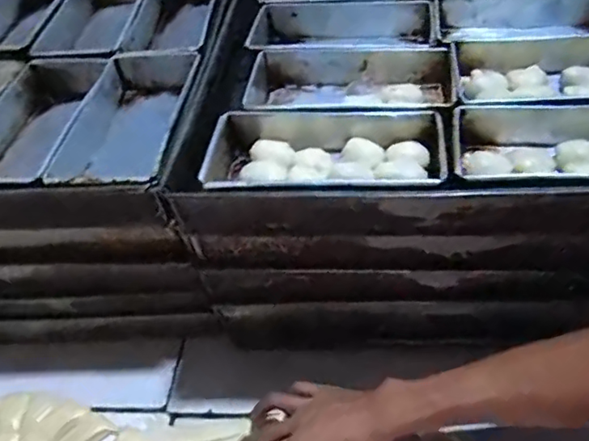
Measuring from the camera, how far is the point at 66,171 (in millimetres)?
590

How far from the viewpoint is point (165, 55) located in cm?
65.1

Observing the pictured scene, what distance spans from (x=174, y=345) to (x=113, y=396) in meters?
0.08

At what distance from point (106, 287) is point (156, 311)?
59mm

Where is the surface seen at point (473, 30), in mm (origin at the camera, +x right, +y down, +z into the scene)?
(221, -235, 679)

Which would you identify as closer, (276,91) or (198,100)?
(198,100)

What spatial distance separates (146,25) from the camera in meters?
0.72

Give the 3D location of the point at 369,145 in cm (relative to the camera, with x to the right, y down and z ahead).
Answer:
(7.0, -7.0, 52.6)

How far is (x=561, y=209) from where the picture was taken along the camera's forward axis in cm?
42.9

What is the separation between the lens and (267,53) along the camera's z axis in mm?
618

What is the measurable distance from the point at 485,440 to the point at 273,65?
1.466 feet

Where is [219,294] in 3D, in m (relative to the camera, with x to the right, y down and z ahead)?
(-0.074, 0.074, 0.590)

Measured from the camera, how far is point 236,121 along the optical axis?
0.55 m

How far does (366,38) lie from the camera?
0.69 m

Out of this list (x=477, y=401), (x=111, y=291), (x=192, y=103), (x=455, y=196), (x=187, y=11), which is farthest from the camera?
(x=187, y=11)

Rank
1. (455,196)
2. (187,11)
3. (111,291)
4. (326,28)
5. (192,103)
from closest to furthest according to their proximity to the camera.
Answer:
1. (455,196)
2. (192,103)
3. (111,291)
4. (326,28)
5. (187,11)

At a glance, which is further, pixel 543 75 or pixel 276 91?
pixel 276 91

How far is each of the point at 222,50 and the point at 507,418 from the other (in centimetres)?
45.8

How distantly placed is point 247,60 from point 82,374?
1.340 ft

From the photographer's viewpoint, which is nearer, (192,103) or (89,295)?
(192,103)

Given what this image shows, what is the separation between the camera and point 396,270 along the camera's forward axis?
52.6cm

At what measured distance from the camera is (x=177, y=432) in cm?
63.0

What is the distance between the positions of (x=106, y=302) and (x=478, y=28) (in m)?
0.54
